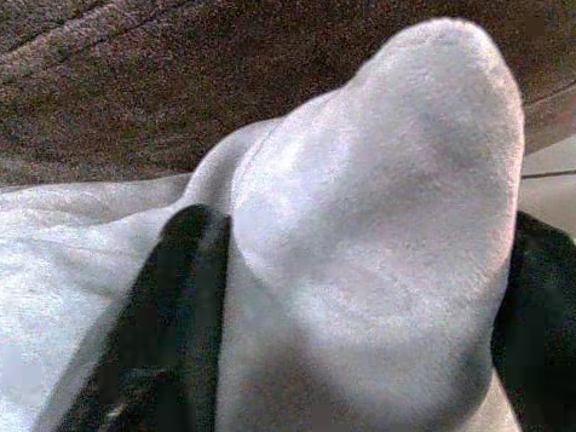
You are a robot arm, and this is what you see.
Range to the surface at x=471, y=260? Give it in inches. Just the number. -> 2.8
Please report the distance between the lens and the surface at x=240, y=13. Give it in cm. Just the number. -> 9.2
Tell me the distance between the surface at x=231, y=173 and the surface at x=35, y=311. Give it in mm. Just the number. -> 45
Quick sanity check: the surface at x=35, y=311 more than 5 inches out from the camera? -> No.
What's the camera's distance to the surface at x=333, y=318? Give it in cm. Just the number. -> 7.5
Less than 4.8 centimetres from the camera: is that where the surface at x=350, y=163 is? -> No.
